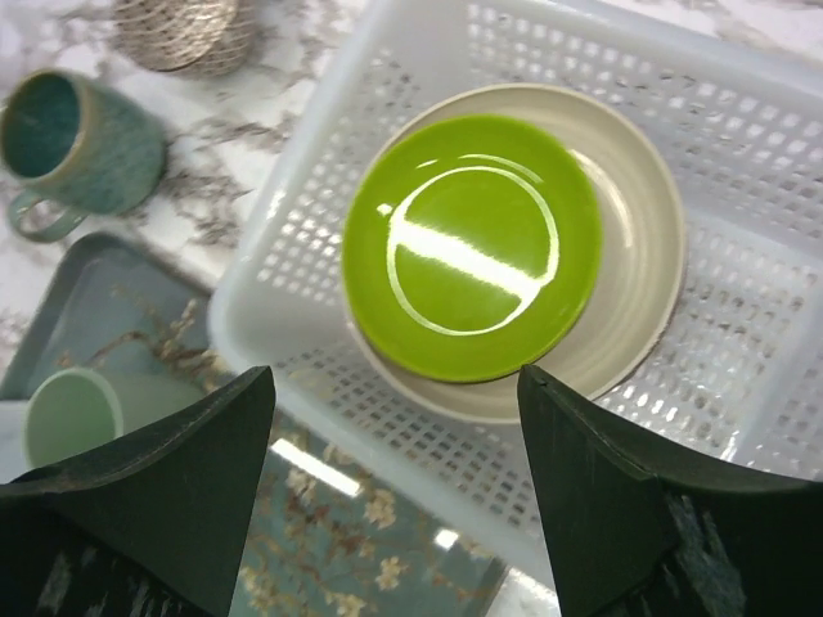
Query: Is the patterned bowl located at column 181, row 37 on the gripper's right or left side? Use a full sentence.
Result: To reach the patterned bowl, the hand has to go left.
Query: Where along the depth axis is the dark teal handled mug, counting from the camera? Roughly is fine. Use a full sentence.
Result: The dark teal handled mug lies at roughly 0.37 metres from the camera.
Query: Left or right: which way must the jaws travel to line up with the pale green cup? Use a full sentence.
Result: The lateral correction needed for the pale green cup is to the left.
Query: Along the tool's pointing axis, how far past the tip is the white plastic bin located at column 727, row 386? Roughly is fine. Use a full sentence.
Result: Along the tool axis, the white plastic bin sits beyond the tool tip by 0.08 metres.
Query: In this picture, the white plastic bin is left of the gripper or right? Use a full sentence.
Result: With the gripper as reference, the white plastic bin sits to the right.
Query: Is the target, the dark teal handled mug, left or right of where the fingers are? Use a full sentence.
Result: For alignment with the dark teal handled mug, the direction of travel is left.
